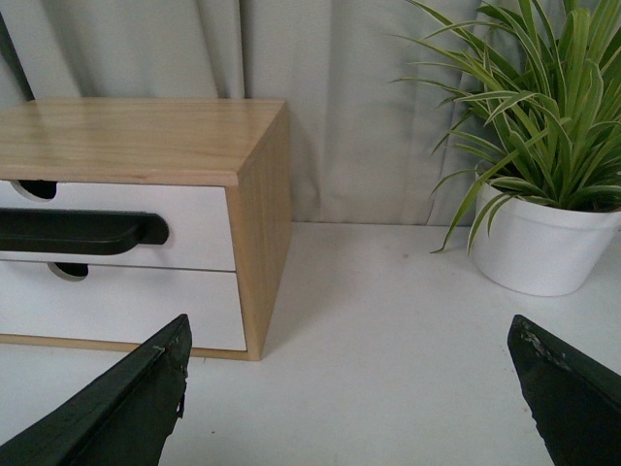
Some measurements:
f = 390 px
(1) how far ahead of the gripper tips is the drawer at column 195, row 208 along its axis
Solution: Roughly 19.7 cm.
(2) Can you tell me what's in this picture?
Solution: A small wooden cabinet with two white drawers and a leafy green plant in a white pot stand on a white surface in front of a pale curtain, with two dark gripper fingers in the foreground.
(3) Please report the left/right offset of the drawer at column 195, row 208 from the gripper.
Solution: About 9.9 cm left, I think.
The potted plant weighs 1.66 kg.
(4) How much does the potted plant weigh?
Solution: The potted plant weighs 1.66 kg.
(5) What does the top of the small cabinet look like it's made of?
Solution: It looks like it's made of light-coloured wood.
